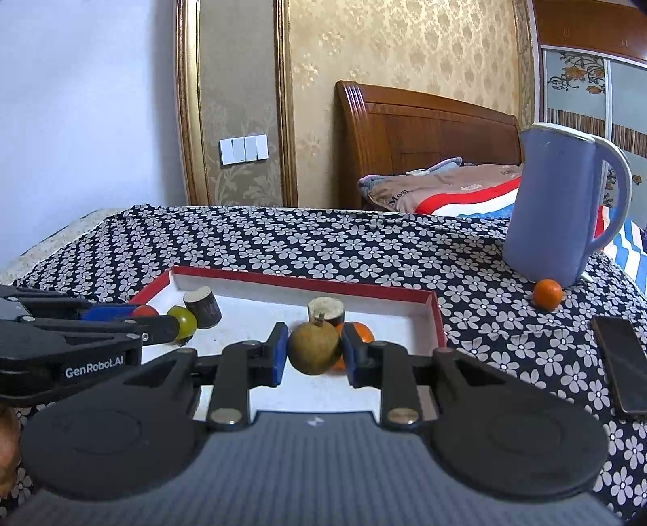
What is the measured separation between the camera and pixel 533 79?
1833mm

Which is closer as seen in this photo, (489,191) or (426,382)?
(426,382)

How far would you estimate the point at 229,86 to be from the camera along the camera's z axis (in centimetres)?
88.7

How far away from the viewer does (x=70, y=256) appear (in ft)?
1.573

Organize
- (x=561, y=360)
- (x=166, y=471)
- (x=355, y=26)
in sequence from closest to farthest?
(x=166, y=471), (x=561, y=360), (x=355, y=26)

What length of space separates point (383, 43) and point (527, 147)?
1.153m

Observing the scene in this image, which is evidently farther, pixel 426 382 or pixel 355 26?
pixel 355 26

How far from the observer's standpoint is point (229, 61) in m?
0.848

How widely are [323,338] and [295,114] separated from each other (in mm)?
1131

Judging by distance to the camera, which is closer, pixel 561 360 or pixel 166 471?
pixel 166 471

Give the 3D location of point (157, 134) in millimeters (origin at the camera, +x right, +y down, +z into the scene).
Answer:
(-555, -434, 900)

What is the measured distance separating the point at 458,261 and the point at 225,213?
19.35 inches

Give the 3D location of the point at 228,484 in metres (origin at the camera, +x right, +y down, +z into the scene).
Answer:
(-0.014, 0.037, 0.038)

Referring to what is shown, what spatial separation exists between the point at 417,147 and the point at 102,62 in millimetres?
1389

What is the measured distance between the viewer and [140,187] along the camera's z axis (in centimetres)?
93.2

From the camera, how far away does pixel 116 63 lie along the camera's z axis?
704 millimetres

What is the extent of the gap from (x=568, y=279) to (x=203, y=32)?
3.860 ft

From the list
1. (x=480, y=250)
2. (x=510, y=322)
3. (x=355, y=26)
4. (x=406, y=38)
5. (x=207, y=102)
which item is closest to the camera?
(x=510, y=322)

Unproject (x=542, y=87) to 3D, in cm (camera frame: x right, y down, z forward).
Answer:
(243.7, -181.6, 214.2)

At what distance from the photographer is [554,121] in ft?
7.247

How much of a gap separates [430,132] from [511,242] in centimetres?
115.5

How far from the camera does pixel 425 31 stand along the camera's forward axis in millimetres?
1221

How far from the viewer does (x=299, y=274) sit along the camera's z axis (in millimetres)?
409
